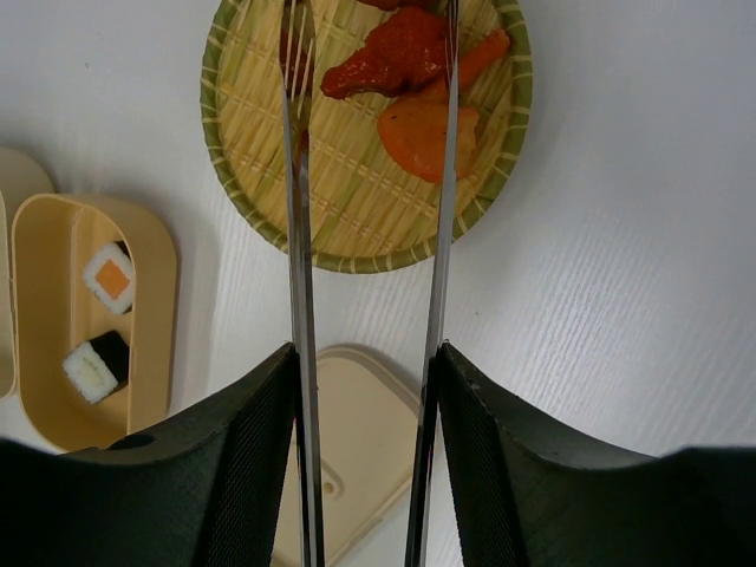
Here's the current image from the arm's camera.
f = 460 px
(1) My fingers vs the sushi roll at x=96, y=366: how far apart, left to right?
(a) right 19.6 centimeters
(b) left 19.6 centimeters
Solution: b
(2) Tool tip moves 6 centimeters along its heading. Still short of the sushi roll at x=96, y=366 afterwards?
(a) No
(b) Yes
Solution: b
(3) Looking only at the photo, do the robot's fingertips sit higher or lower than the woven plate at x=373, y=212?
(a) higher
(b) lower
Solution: b
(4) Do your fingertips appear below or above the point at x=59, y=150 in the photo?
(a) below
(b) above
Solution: a
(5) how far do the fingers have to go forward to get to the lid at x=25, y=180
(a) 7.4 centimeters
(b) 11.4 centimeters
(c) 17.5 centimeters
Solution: c
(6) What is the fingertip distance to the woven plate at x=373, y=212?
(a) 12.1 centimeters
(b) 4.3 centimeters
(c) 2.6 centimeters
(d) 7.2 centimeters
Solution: a
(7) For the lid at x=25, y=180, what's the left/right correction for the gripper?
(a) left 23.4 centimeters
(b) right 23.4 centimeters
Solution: a
